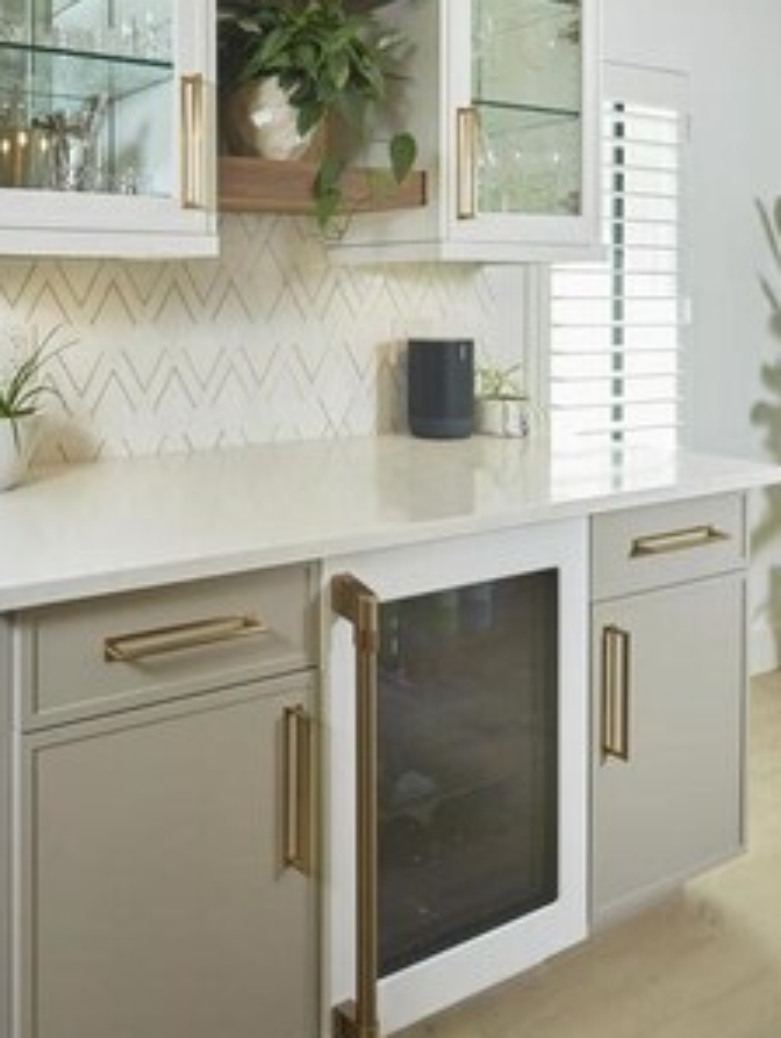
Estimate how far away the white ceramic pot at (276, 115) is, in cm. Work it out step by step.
Opposite edges: (230, 119), (325, 119)
Real span ≈ 17.6 cm
Span in pixels = 325 − 230 = 95 px
Focal length ≈ 1140 px
Distance from the camera = focal length × real span / span in pixels = 1140 × 17.6 / 95 = 211.2 cm
